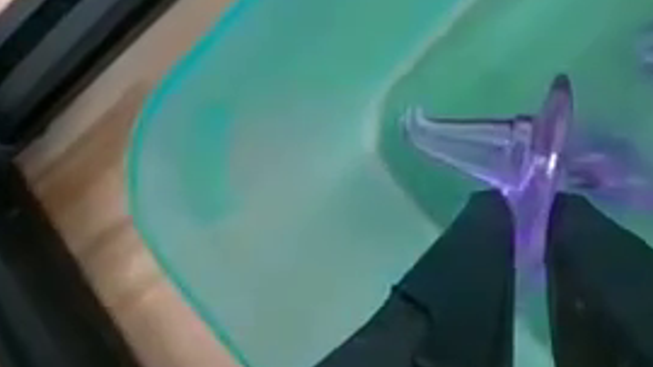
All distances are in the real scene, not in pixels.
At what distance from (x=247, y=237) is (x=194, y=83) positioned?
0.130 feet

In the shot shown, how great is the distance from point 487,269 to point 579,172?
0.282 feet

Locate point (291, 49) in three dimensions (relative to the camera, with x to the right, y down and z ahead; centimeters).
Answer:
(-0.8, -3.1, 18.3)

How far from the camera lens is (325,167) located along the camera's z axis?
0.605ft

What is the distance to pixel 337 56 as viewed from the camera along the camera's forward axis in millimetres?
178

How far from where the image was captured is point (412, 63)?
0.170m

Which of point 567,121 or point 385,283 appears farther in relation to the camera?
point 385,283

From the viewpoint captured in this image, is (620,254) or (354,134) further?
(354,134)

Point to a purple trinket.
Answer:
(513, 150)

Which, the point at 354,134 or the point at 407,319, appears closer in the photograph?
the point at 407,319

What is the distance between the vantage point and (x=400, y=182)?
177mm

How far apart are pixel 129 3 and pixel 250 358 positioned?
91 millimetres

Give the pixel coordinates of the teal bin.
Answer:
(308, 61)

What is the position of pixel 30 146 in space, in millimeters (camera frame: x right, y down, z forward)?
(-77, -11, 223)

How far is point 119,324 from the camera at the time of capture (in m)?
0.221

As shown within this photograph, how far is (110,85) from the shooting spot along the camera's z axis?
0.209 metres

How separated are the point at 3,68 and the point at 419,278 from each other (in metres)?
0.158

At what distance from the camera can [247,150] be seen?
0.636 feet

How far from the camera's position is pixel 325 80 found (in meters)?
0.181
